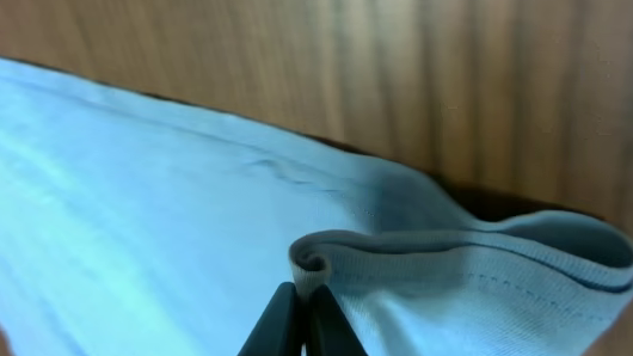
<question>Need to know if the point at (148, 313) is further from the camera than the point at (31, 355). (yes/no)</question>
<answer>no</answer>
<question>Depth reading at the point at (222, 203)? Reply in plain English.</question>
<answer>15.3 centimeters.</answer>
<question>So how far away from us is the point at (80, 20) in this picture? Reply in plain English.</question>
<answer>Around 13.5 centimeters.</answer>
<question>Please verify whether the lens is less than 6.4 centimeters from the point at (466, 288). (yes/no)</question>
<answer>no</answer>
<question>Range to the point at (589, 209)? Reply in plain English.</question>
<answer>The depth is 9.9 centimeters.</answer>
